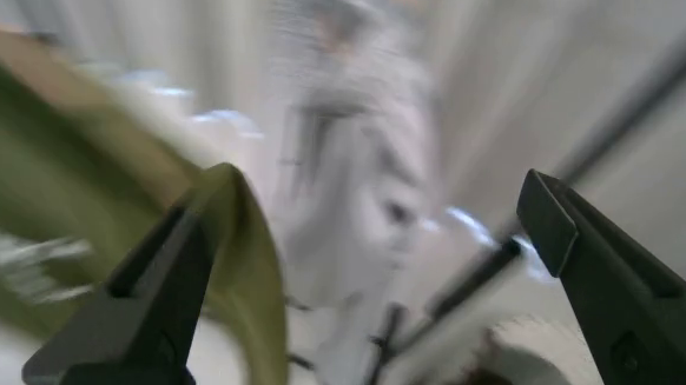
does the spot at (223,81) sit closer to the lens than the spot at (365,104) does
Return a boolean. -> false
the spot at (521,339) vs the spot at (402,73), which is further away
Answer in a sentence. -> Looking at the spot at (521,339) and the spot at (402,73), the one further back is the spot at (521,339).
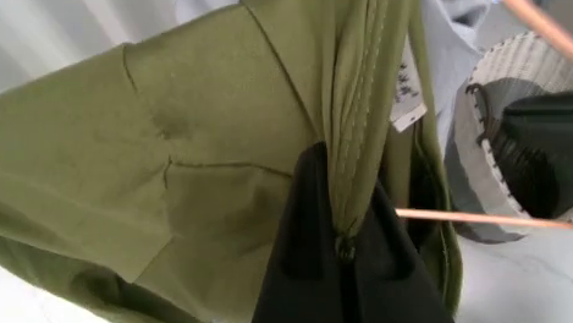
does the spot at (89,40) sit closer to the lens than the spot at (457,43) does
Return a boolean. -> false
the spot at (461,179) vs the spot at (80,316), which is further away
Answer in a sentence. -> Looking at the spot at (461,179) and the spot at (80,316), the one further back is the spot at (80,316).
